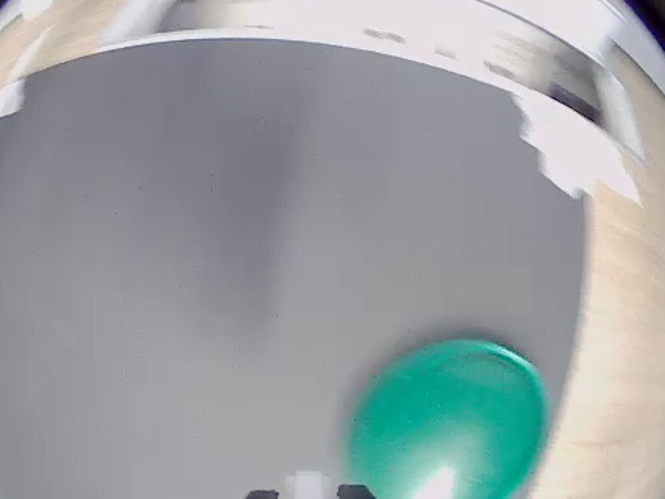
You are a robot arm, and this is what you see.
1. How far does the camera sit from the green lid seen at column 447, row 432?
around 5 inches
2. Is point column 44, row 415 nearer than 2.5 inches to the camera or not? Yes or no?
no
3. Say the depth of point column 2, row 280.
around 6 inches
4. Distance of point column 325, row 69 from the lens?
around 6 inches
